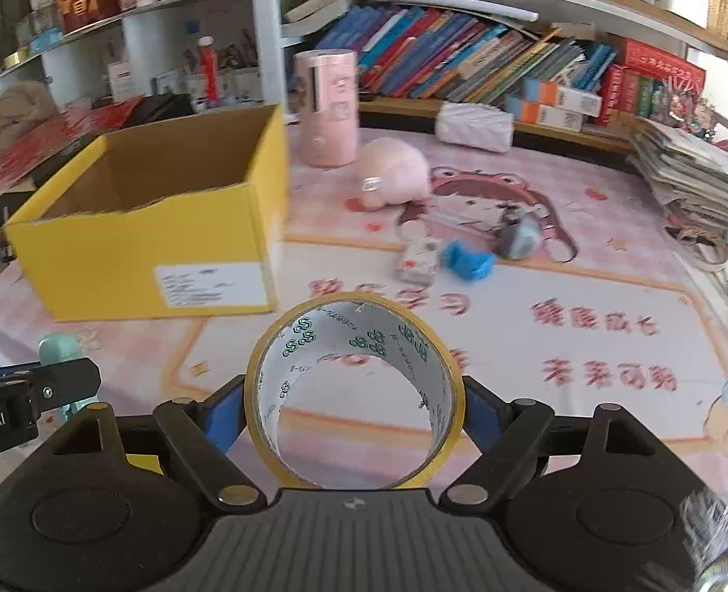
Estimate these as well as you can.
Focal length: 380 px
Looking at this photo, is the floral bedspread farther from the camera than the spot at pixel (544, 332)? There isn't a floral bedspread in this view.
Give a pixel on any bookshelves, and its distance along the optical axis in m. (471, 58), 0.612m
The spot at pixel (624, 35) or the pink cylinder: which one is nearer the camera? Answer in a sentence. Between the spot at pixel (624, 35) and the pink cylinder, the lens is nearest to the pink cylinder.
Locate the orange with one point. I can't answer that: there isn't an orange in the photo.
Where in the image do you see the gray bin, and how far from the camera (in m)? I don't see any gray bin in this image.
